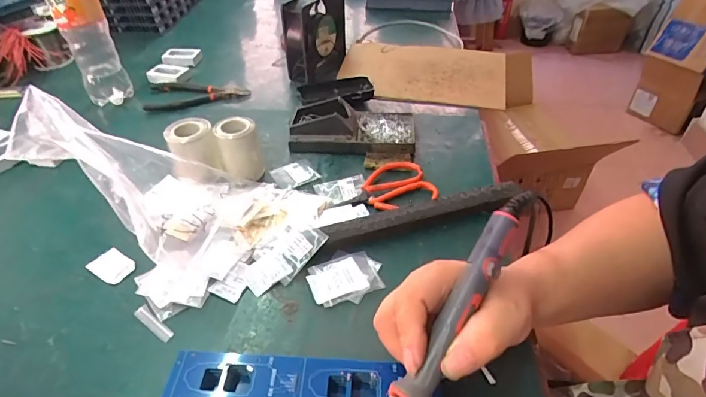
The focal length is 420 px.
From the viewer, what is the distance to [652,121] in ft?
6.088

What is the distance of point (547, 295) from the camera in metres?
0.310

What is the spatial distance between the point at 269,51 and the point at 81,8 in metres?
0.316

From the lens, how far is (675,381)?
0.266 metres

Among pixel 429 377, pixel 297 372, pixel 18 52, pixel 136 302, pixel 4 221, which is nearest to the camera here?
pixel 429 377

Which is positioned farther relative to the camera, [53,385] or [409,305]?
[53,385]

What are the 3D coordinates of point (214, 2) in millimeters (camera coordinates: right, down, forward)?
(-339, -479, 1031)

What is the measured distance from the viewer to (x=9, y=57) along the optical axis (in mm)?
664

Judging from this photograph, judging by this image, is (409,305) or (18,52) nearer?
(409,305)

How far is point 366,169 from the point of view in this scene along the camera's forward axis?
0.511m

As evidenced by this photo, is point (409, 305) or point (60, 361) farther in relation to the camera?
point (60, 361)

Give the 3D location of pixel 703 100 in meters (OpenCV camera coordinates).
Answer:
(1.392, -0.388, 1.727)

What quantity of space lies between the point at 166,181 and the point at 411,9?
2.321 ft

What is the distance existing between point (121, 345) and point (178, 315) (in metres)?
0.048

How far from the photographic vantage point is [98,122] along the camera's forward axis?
659mm

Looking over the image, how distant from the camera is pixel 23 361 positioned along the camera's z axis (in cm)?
32.7

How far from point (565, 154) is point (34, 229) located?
4.273 ft

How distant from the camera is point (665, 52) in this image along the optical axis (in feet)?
5.676

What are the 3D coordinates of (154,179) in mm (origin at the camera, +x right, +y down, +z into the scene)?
(-231, -22, 484)

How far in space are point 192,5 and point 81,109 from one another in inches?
18.84

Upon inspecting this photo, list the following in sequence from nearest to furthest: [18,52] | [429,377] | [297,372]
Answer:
[429,377], [297,372], [18,52]

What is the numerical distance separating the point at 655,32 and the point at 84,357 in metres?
2.821

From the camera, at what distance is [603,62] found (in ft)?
7.527
